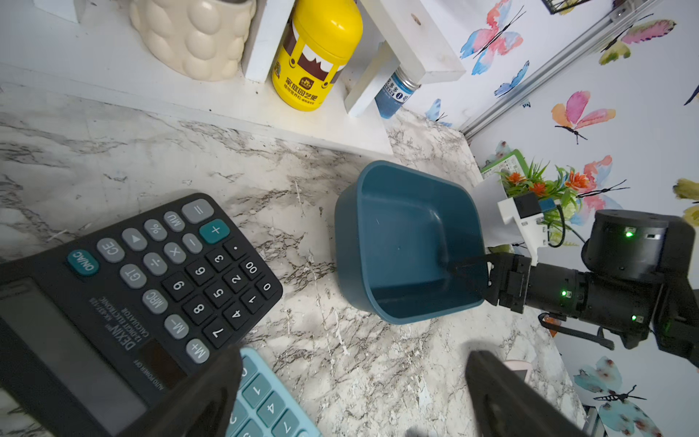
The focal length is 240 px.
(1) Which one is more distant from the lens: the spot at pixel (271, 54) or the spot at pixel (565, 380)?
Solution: I'd go with the spot at pixel (565, 380).
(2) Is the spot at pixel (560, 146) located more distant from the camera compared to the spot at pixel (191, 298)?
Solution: yes
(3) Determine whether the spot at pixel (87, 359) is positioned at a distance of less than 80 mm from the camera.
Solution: no
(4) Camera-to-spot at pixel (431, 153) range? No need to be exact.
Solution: Somewhere near 565 mm.
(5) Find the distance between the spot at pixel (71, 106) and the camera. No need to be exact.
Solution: The camera is 200 mm from the spot at pixel (71, 106).
